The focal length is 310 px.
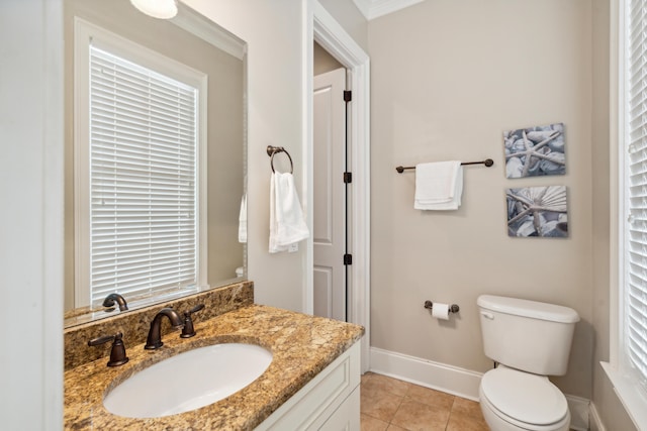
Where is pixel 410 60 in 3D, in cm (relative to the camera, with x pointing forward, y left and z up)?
(215, -61, 109)

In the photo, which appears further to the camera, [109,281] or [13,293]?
[109,281]

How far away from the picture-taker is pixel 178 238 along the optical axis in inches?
41.3

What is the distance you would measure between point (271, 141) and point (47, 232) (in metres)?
1.15

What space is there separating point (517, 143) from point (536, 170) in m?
0.19

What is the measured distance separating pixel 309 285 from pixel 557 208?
1440 millimetres

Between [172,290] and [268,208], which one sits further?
[268,208]

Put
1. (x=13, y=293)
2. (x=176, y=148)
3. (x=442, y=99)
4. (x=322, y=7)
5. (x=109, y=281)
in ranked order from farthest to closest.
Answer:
(x=442, y=99) > (x=322, y=7) > (x=176, y=148) > (x=109, y=281) > (x=13, y=293)

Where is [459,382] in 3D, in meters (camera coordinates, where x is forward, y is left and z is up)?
(2.00, -0.89, -1.09)

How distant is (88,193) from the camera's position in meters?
0.82

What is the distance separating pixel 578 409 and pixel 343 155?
2.07 m

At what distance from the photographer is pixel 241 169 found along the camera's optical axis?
1.25 metres

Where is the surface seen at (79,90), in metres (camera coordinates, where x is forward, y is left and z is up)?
(0.80, 0.64, 0.33)

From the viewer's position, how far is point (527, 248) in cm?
181

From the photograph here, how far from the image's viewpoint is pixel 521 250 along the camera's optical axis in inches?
71.8

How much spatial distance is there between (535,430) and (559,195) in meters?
1.18

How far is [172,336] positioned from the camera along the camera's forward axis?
3.09 feet

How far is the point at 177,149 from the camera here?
1.04 m

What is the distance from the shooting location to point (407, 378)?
2.17 meters

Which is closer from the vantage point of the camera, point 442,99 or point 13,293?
point 13,293

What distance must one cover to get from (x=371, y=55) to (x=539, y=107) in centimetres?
118

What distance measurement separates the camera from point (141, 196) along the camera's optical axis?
0.94m

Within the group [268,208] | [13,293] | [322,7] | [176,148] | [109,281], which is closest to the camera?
[13,293]
